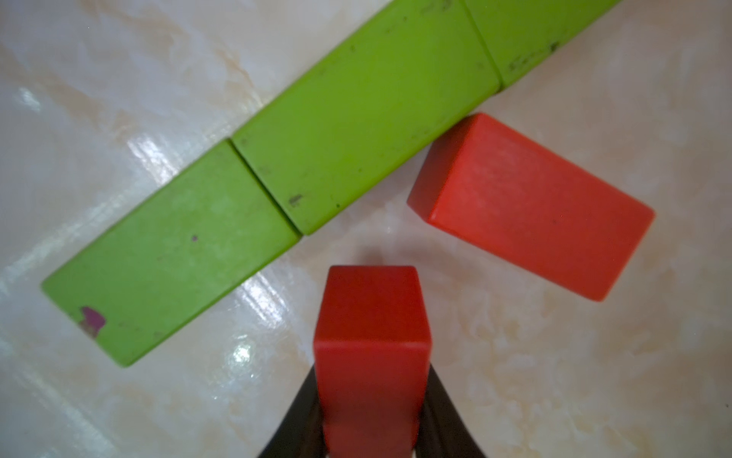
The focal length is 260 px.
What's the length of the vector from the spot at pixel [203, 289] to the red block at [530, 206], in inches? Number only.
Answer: 3.6
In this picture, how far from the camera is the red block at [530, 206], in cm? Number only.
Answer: 7.0
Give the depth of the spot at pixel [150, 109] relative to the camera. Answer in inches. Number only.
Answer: 3.5
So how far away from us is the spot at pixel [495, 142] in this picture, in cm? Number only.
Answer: 6.6
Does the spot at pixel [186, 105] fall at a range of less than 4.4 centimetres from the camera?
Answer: no
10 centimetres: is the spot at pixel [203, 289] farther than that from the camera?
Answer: no
